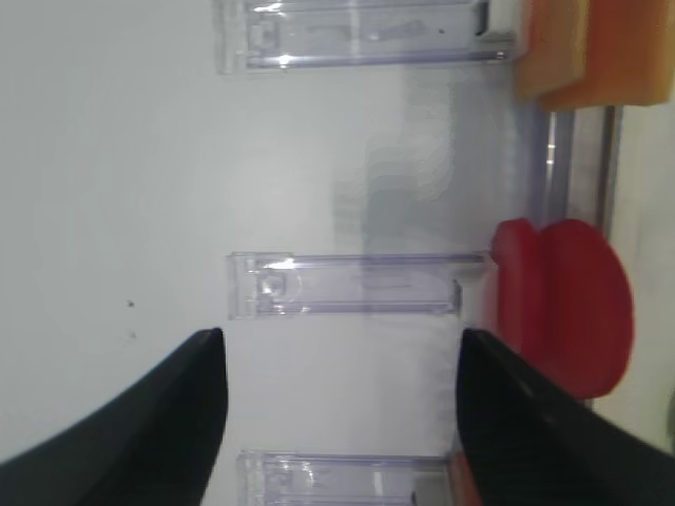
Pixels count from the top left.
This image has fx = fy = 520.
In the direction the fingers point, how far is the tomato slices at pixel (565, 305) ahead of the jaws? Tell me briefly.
3.2in more.
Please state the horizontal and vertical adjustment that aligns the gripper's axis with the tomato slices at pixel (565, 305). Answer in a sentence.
Go 3.6in to the right and 1.4in down.
